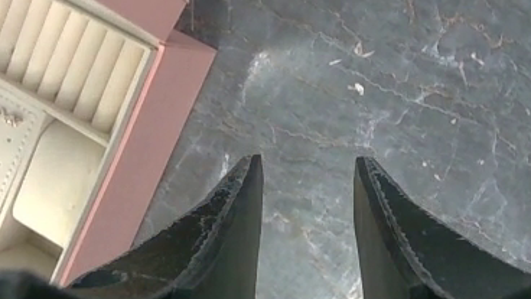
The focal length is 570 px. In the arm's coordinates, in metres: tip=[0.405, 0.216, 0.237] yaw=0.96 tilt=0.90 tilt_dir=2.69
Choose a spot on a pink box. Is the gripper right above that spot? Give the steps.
Pink box: pixel (31, 81)
Going straight down, the gripper lands at: (378, 128)
Offset right in the picture ≈ -0.204 m
Offset up in the picture ≈ 0.032 m
Picture right, in the arm's axes = (cos(yaw), sin(yaw)) = (cos(0.96), sin(0.96)) = (0.574, 0.819)
Picture up, in the arm's axes = (-sin(yaw), cos(yaw)) = (-0.819, 0.574)
Move = offset right × picture right + offset up × picture up = -0.204 × (0.574, 0.819) + 0.032 × (-0.819, 0.574) = (-0.143, -0.149) m
Target = tip + move = (0.405, 0.216) + (-0.143, -0.149) = (0.262, 0.067) m
Distance to move = √((-0.143)² + (-0.149)²) = 0.207 m
Lined up (within 0.02 m)? 0.207 ≥ 0.02, so no
